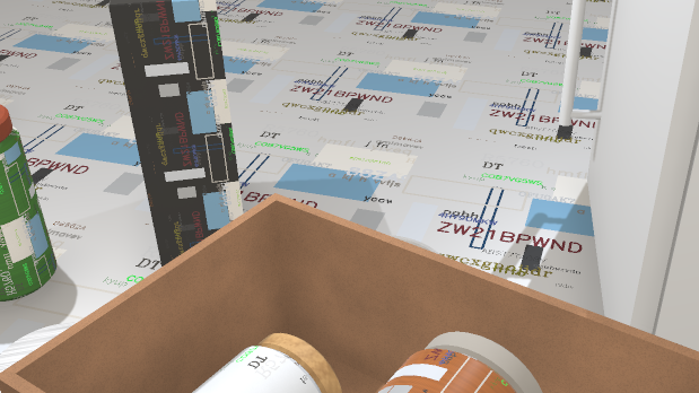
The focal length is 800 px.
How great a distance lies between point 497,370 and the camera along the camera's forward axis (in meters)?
0.372

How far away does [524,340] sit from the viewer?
0.441 meters

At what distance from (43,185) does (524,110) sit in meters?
0.506

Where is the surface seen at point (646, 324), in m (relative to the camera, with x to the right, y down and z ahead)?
(0.182, 0.078, 0.477)

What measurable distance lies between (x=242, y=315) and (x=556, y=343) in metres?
0.206

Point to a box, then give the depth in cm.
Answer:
(176, 89), 55.8 cm

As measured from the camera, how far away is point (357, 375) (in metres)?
0.544

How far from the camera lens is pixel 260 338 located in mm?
549

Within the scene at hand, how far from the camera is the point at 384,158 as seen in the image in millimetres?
809

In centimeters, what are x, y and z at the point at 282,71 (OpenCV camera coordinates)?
(-8.2, -15.4, 100.7)

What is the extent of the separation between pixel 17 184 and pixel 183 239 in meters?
0.122

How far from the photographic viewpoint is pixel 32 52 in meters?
1.083

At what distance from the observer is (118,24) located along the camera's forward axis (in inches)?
20.81

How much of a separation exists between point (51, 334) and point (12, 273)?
3.85 inches

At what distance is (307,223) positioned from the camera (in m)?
0.510
